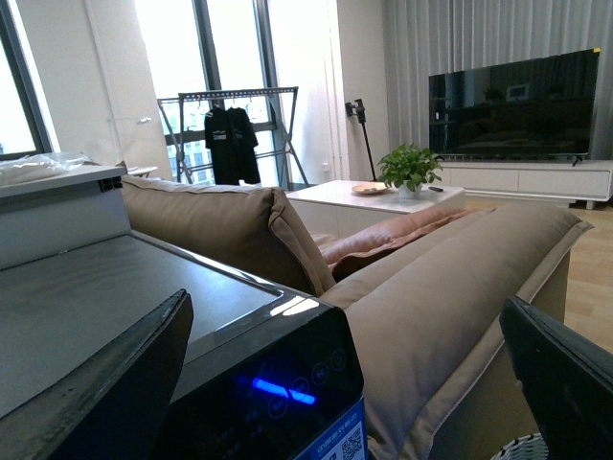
At what distance from the camera does the beige sofa at (451, 288) appear?
(1) 644 mm
(2) 1839 mm
(3) 1088 mm
(4) 3109 mm
Answer: 1
Quick one: pixel (359, 249) or pixel (565, 247), which is farther out from the camera?
(1) pixel (565, 247)
(2) pixel (359, 249)
Answer: 2
Give an estimate of the distance between pixel (261, 257) and pixel (359, 249).
(1) 276 mm
(2) 449 mm
Answer: 2
What is the depth value of pixel (471, 283)?
(1) 1421 mm
(2) 3022 mm
(3) 668 mm
(4) 6427 mm
Answer: 3
